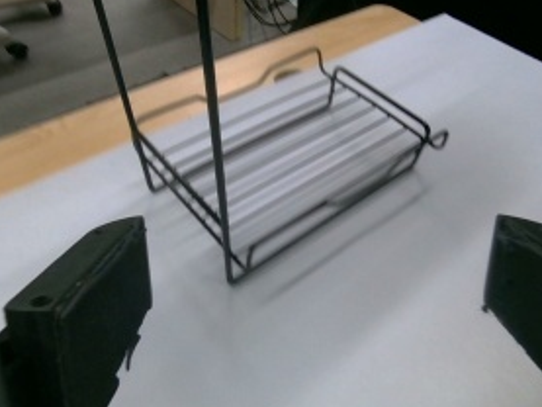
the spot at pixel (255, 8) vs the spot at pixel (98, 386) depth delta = 65.7 in.
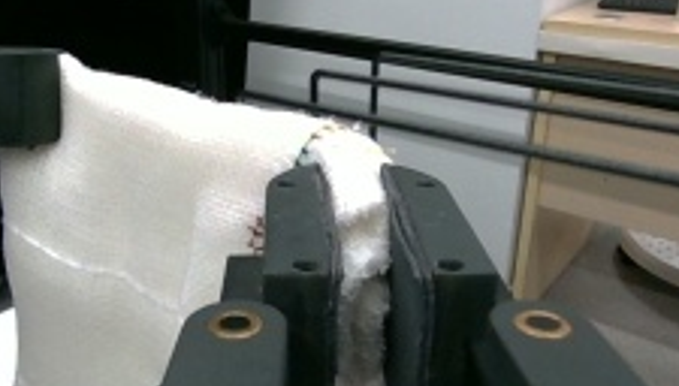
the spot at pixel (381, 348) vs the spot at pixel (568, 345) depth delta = 1.1 in.
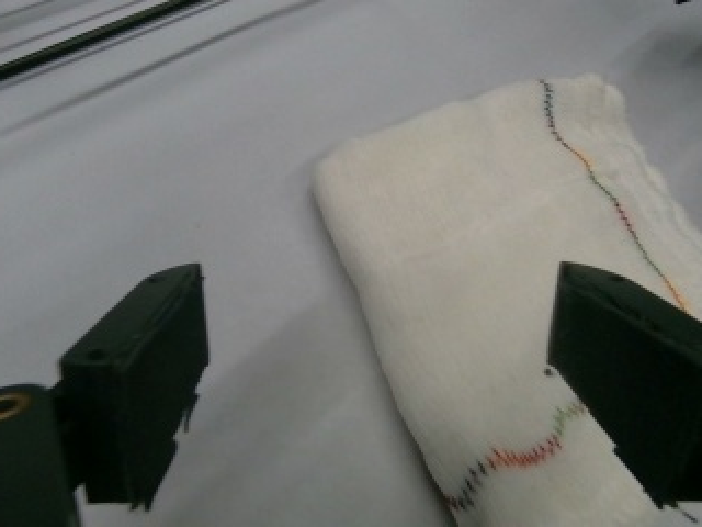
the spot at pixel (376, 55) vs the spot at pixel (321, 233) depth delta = 1.9 in.
